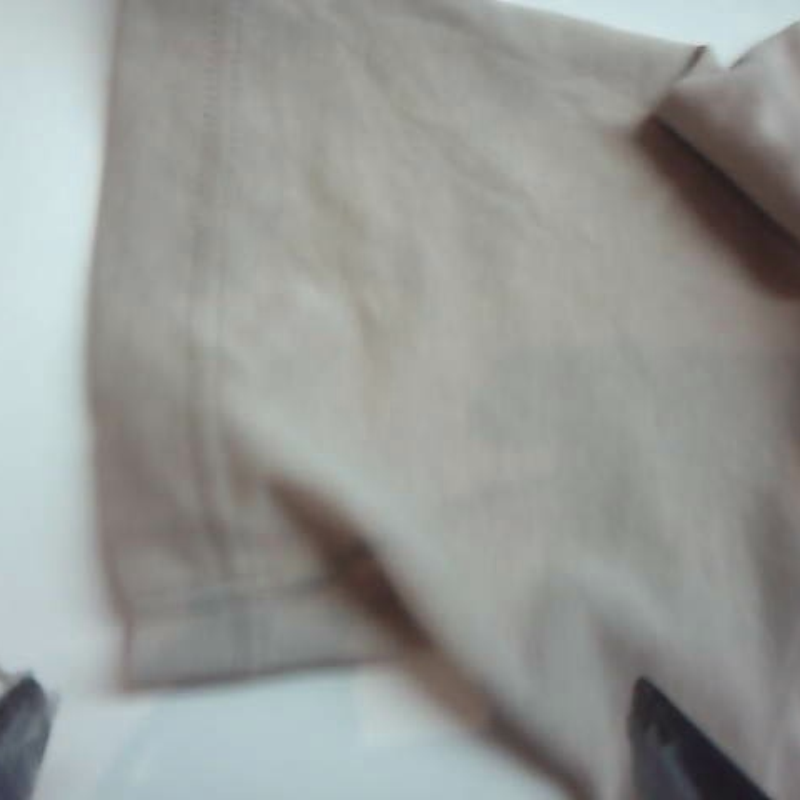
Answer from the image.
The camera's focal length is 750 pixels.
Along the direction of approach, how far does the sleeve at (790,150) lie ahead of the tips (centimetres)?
16.1 cm
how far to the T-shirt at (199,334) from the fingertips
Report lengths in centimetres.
9.5 cm
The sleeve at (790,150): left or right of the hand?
right
